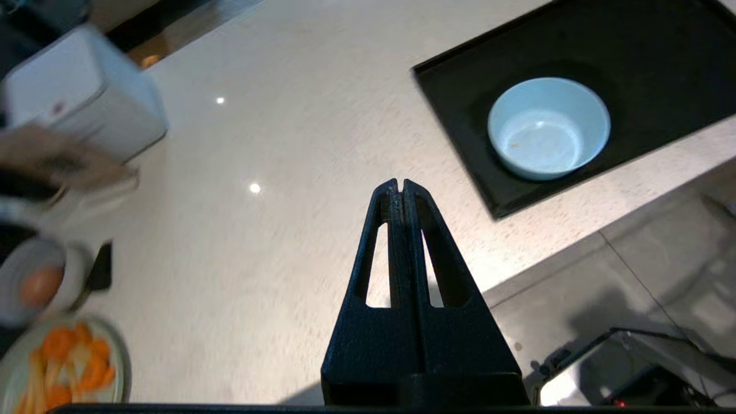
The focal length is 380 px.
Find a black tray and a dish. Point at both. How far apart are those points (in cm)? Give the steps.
Black tray: pixel (645, 49), depth ≈ 46.9 cm
Dish: pixel (548, 117), depth ≈ 45.5 cm
Gap across the image ≈ 15.8 cm
Depth gap = 46.9 - 45.5 = 1.4 cm
Straight-line distance = √(gap across the image² + depth gap²) = √(15.8² + 1.4²) = 15.9 cm
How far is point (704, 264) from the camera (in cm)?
106.4
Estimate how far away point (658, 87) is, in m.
0.449
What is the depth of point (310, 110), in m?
0.552
